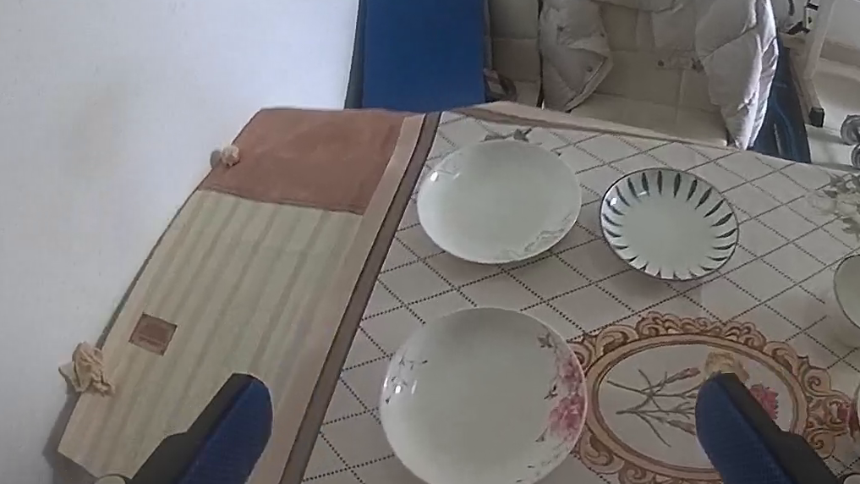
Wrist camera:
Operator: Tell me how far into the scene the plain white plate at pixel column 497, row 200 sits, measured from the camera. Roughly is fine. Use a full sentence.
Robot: In this image, the depth of the plain white plate at pixel column 497, row 200 is roughly 27in.
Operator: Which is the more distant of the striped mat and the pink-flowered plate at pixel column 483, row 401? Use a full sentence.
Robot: Comparing the striped mat with the pink-flowered plate at pixel column 483, row 401, the object at greater depth is the striped mat.
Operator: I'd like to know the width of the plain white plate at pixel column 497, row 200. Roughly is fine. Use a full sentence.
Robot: The plain white plate at pixel column 497, row 200 measures 9in across.
